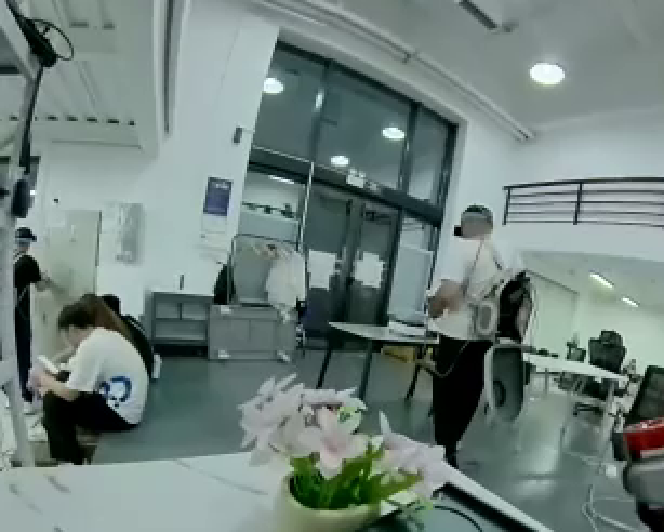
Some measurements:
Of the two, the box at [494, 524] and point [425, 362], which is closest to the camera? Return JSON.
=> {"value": "box at [494, 524]"}
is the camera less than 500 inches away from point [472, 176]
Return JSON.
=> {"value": true}
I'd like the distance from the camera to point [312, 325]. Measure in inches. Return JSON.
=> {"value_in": 195}
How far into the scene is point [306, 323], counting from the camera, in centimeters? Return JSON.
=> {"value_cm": 491}
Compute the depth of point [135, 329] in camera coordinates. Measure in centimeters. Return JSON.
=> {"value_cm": 260}
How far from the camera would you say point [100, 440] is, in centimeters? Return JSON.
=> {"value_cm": 163}
